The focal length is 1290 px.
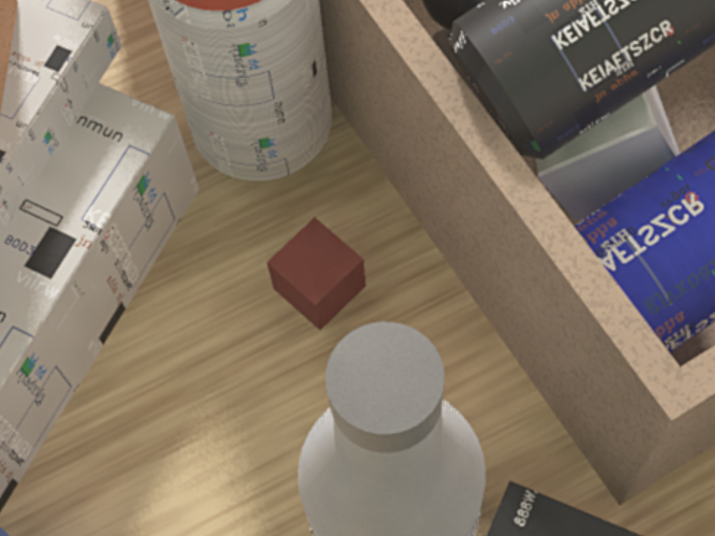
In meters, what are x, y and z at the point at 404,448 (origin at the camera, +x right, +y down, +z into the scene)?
(0.012, 0.047, 0.333)

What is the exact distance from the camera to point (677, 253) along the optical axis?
1.573 feet

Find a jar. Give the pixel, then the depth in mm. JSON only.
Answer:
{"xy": [240, 27], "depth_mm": 494}

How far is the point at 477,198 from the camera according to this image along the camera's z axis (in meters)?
0.500

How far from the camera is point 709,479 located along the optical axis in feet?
1.784

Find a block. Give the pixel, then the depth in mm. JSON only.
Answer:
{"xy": [317, 273], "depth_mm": 558}

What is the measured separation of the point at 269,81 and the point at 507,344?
0.154m

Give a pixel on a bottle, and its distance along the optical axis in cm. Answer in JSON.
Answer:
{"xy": [392, 480], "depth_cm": 35.8}

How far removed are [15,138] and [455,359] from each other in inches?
8.19

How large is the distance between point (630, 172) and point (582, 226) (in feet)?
0.124

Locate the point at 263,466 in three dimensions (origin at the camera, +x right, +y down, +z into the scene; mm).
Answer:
(-41, 85, 555)

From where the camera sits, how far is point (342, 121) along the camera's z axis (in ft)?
2.044

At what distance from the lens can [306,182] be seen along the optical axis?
0.610 m

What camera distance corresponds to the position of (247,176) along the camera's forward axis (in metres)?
0.602

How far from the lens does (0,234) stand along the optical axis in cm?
52.9

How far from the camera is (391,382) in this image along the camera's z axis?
1.064 feet
